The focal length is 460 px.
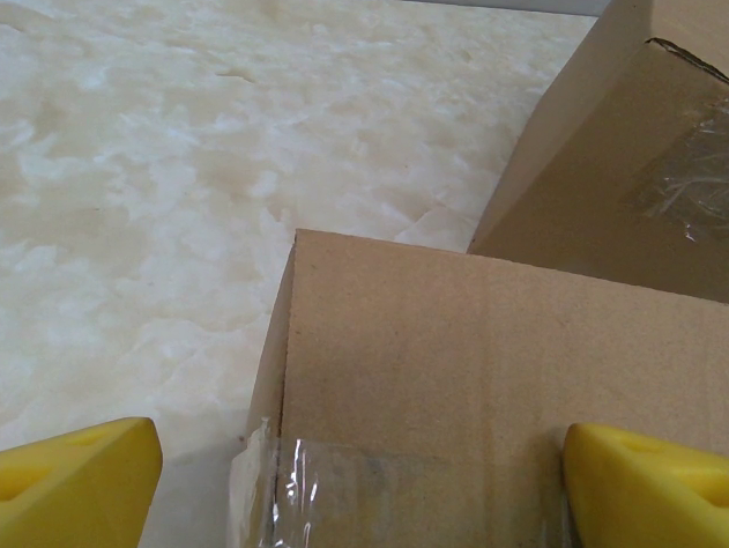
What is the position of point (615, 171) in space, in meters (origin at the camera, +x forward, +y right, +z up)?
(0.223, 0.123, 0.050)

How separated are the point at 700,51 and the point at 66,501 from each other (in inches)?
9.70

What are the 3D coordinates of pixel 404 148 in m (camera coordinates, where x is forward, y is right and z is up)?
(0.353, 0.031, 0.097)

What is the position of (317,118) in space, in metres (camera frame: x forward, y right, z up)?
(0.344, -0.036, 0.117)

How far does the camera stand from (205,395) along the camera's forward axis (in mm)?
225

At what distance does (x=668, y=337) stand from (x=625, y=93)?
13.0 cm

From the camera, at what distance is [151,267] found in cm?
25.0

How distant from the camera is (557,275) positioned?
11.6 centimetres

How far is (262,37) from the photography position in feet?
1.220

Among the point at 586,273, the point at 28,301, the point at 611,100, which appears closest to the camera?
the point at 611,100

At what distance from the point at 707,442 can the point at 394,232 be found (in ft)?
0.731

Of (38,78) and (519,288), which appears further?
(38,78)

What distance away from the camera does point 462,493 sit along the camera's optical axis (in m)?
0.089

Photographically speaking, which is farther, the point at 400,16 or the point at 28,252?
the point at 400,16

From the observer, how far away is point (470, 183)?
1.165 ft

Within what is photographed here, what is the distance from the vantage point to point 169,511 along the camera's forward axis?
19.7 centimetres

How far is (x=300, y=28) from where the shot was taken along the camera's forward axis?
392 mm

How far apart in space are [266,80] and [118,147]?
125mm

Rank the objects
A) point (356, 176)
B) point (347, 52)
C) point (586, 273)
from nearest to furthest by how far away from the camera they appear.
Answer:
point (586, 273) → point (356, 176) → point (347, 52)

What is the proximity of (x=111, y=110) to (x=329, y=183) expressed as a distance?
151 mm

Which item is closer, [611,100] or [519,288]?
[519,288]

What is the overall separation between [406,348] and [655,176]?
0.184 metres

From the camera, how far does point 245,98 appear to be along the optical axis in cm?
33.3
